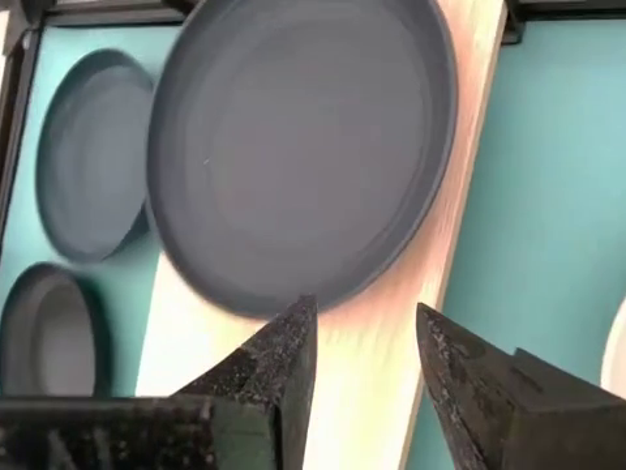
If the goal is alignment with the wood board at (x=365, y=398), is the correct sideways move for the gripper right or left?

Right.

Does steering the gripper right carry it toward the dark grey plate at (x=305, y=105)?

Nope.

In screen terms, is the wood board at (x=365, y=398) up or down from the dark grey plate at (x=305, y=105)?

Down.

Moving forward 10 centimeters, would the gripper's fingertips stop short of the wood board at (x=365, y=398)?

Nope.

